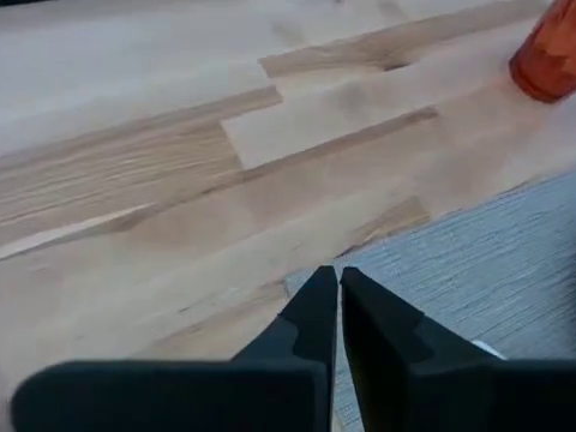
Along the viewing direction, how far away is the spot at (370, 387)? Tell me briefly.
7.7 cm, roughly.
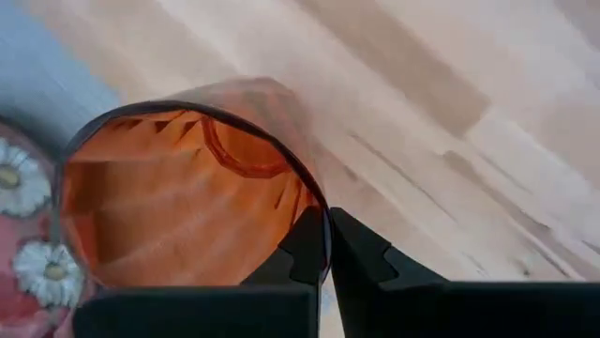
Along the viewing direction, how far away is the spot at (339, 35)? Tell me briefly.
19.2 cm, roughly.
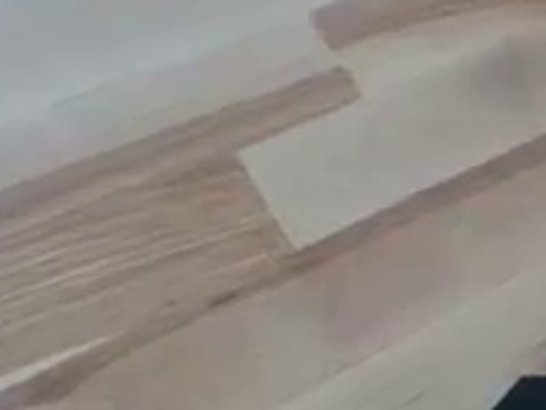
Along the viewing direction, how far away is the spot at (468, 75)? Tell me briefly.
34.2 cm, roughly.
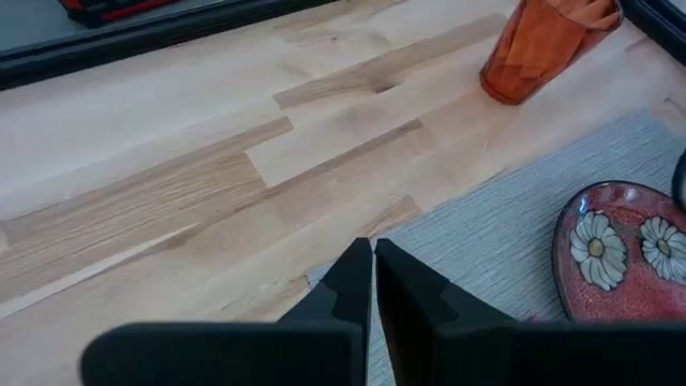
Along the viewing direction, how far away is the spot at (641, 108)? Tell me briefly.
45.5 cm, roughly.
